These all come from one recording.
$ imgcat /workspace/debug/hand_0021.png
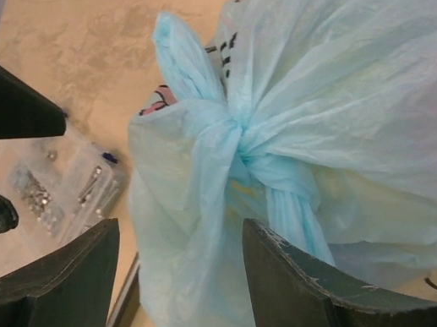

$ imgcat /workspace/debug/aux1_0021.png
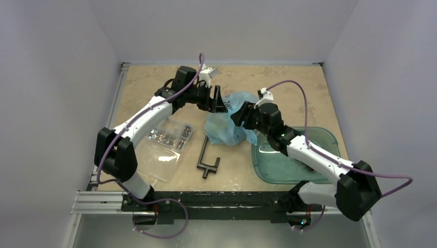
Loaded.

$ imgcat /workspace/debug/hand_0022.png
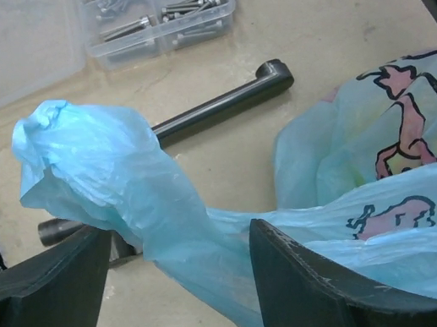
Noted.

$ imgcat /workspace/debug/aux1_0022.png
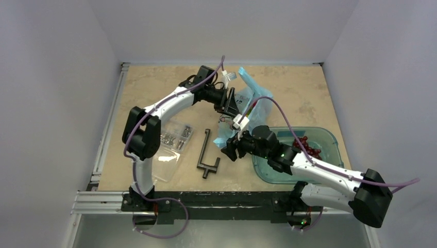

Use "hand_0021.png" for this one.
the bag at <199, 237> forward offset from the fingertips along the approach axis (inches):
0.9
